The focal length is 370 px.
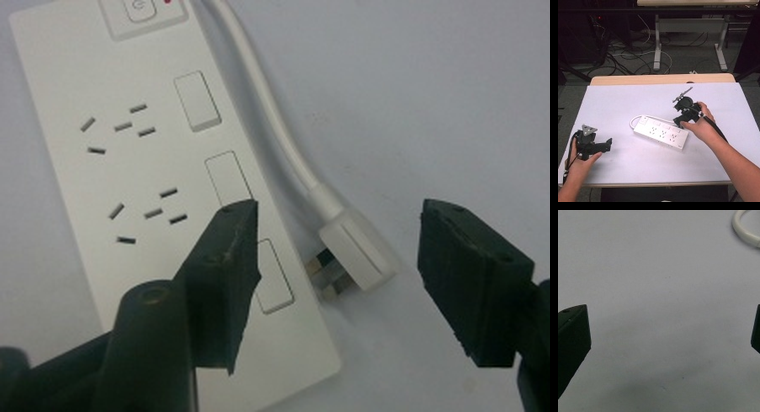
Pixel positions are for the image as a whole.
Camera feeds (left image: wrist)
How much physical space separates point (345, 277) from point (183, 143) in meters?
0.095

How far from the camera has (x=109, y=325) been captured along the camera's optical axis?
156 mm

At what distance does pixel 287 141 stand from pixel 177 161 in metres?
0.051

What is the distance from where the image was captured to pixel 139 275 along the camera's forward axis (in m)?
0.160

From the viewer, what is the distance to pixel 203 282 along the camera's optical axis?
72mm

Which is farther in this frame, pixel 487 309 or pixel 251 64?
pixel 251 64

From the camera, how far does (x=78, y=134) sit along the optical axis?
0.175 meters

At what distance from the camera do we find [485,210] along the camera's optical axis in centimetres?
18.7

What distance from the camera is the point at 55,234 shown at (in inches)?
7.41

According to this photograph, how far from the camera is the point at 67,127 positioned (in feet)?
0.576

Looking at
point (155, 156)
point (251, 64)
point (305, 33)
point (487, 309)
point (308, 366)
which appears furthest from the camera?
point (305, 33)

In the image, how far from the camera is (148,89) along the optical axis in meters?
0.179

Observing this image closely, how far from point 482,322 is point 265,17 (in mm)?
200

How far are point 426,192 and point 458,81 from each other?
7.0 centimetres

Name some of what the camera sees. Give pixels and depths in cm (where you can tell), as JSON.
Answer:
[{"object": "desk", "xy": [525, 103], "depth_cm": 20.0}, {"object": "cable", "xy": [274, 120]}, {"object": "white plug", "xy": [356, 251], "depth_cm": 15.1}, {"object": "power strip", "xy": [114, 154], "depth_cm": 17.2}]

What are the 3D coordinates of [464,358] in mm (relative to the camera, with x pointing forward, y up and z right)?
(172, -73, 91)

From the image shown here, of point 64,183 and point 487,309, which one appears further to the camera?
point 64,183

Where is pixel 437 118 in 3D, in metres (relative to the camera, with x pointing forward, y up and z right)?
(0.199, 0.049, 0.090)
